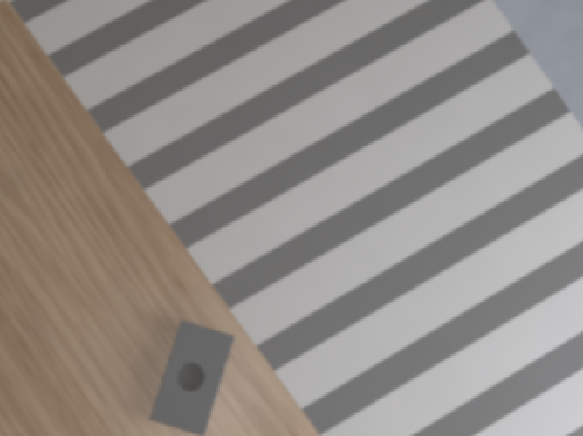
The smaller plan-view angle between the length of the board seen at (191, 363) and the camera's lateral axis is 74°.
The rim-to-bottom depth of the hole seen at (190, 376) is 6 millimetres.
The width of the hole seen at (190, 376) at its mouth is 19 millimetres.
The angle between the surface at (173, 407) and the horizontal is 0°.
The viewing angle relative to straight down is 13°.
